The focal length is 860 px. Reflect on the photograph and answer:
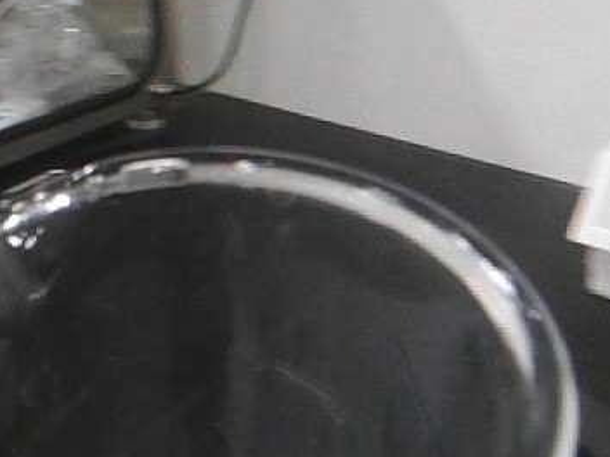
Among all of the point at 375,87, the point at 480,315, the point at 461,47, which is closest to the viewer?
the point at 480,315

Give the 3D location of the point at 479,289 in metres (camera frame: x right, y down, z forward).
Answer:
(0.020, 0.007, 0.105)

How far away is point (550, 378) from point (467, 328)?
0.013 m

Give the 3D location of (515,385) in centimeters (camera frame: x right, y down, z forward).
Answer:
(2.2, 1.7, 9.8)

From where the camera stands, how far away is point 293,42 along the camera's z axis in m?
1.114

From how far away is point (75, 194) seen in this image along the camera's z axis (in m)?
0.113

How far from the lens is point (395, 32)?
1.023 metres

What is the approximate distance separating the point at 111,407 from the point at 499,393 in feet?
0.164

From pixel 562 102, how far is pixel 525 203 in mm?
129

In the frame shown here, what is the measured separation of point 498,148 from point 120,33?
18.16 inches

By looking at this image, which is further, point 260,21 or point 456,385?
point 260,21

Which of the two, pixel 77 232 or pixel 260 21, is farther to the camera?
pixel 260 21

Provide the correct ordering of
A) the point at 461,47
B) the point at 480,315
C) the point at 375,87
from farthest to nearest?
the point at 375,87, the point at 461,47, the point at 480,315

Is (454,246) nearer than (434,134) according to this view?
Yes

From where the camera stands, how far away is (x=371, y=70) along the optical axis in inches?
41.75

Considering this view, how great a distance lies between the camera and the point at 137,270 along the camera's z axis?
0.379ft

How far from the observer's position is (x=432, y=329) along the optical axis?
109mm

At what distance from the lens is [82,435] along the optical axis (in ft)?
0.369

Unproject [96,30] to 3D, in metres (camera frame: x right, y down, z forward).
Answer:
(-0.246, -0.235, 0.985)

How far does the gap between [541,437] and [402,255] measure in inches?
1.14

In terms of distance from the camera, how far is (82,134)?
97.0cm

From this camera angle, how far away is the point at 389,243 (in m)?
0.111
